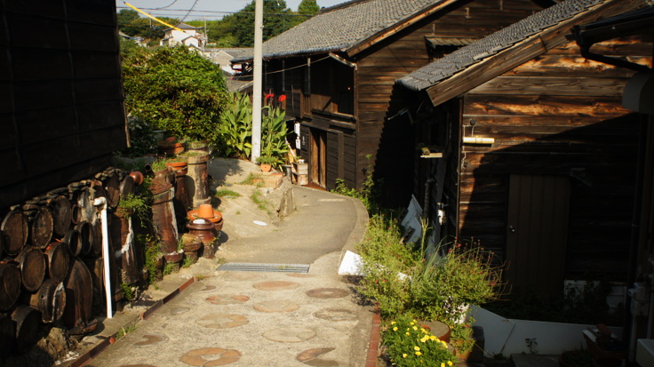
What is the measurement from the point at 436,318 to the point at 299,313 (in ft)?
6.62

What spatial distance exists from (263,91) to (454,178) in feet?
67.9

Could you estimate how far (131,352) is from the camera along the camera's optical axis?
682cm

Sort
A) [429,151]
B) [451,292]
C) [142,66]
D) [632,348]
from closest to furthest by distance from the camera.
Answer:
1. [632,348]
2. [451,292]
3. [429,151]
4. [142,66]

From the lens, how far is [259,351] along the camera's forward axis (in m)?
6.95

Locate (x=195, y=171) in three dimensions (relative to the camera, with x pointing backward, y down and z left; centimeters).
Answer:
(-1249, -25, 290)

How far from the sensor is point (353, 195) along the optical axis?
19368 mm

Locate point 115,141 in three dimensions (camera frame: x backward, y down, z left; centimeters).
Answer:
(-841, -62, 314)

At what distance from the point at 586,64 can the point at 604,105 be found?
0.72 m

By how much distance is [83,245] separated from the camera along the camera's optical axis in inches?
274

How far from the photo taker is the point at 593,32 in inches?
219

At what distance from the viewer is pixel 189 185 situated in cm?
1235

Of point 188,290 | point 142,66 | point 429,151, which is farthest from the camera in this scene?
point 142,66

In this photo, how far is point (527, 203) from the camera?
9.55 metres

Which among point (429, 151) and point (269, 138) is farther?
point (269, 138)

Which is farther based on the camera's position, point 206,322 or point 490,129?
point 490,129

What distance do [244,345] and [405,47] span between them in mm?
12850

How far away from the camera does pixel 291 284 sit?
9.71 metres

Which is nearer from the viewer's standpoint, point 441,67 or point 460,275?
point 460,275

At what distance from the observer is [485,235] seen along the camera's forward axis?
31.8 feet

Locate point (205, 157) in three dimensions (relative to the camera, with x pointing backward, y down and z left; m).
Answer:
(-12.77, -0.58, 2.72)

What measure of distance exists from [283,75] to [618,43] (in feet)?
59.2

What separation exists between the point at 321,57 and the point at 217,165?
20.1ft
